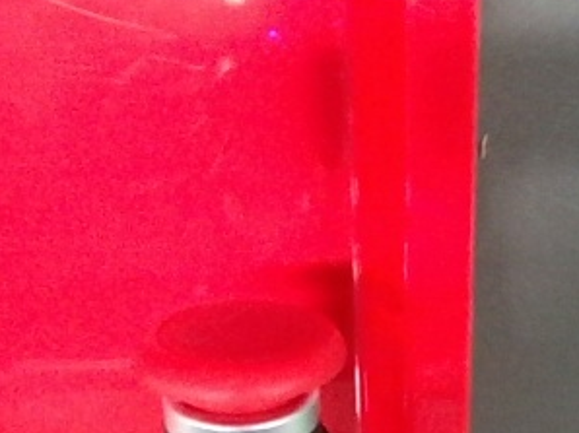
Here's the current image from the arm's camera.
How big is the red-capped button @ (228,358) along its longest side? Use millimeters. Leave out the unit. 39
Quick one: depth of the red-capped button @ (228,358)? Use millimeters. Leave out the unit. 142
